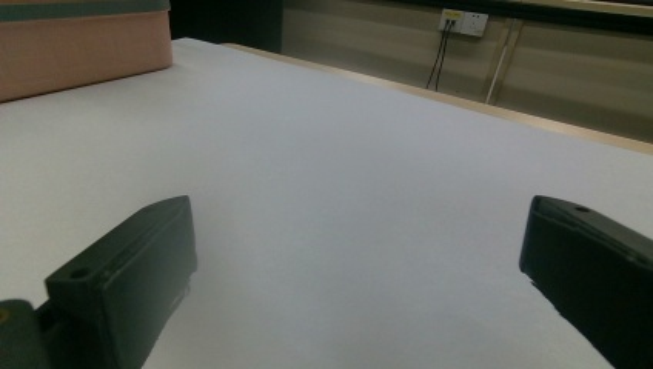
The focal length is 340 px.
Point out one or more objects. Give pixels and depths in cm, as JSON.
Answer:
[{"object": "pale counter", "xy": [347, 171], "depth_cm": 27.9}]

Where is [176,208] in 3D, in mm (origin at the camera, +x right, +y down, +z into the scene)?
(-39, 6, 86)

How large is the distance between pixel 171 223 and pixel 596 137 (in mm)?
506

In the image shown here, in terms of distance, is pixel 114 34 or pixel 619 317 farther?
pixel 114 34

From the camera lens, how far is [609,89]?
1.212 meters

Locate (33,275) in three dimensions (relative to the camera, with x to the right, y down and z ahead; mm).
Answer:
(-153, 49, 174)

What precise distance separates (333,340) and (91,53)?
1.385ft

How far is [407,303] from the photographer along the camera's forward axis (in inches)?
6.89

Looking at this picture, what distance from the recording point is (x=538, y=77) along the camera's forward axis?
4.244ft

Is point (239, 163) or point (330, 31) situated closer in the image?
point (239, 163)

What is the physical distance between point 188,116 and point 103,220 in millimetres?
165

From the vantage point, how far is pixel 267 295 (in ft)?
0.571

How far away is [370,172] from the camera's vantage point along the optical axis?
278mm

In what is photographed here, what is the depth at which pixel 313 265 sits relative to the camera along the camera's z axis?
0.635 feet

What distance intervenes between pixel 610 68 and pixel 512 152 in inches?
49.22

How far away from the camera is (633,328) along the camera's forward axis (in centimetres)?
6.4

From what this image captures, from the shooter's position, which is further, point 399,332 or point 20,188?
point 20,188

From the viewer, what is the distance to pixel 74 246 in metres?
0.192
